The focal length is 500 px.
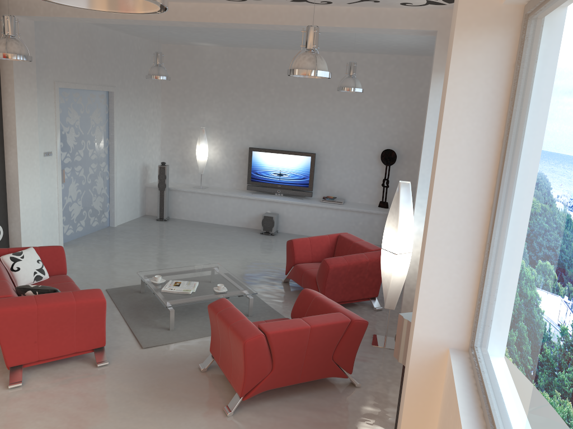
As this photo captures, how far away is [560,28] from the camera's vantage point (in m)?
1.80

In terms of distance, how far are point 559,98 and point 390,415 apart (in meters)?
3.19

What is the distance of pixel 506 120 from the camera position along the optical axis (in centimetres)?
245

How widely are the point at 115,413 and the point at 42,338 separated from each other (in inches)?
39.0

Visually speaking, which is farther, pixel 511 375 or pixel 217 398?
pixel 217 398

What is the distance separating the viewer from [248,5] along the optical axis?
5.42 metres

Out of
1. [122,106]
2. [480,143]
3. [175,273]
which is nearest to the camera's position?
[480,143]

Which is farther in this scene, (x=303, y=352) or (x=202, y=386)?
(x=202, y=386)

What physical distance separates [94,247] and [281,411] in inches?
199

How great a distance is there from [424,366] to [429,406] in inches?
9.9

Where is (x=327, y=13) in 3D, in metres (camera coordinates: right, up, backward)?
(0.43, 2.13, -5.24)

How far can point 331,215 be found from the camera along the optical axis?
9461 millimetres

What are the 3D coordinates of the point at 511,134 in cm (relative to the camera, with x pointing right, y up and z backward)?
(109, 39, -241)

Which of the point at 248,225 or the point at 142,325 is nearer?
the point at 142,325

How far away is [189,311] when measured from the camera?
19.1ft

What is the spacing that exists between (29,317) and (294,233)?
6.03m

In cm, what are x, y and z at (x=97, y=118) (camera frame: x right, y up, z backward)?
(-326, 165, -855)

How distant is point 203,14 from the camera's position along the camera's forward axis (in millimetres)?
5559

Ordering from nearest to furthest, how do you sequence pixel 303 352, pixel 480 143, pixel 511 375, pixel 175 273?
pixel 511 375, pixel 480 143, pixel 303 352, pixel 175 273

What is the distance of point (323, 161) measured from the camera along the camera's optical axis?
9.90 metres

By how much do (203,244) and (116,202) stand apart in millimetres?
1989

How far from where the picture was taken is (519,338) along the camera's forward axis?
1842mm

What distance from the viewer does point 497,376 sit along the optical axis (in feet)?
6.95
